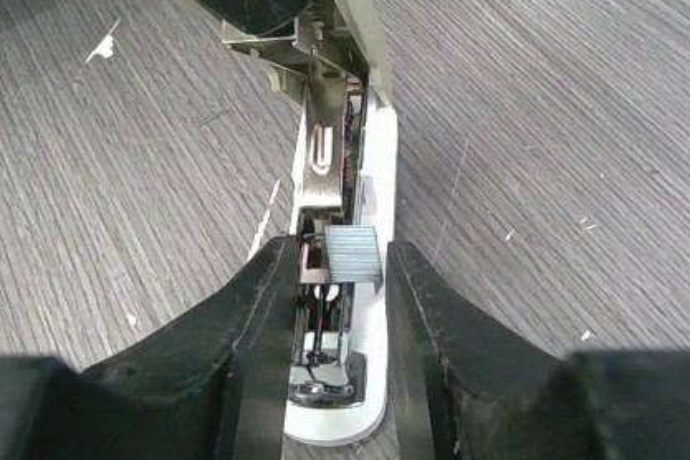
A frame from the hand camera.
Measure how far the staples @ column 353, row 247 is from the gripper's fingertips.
0.004 metres
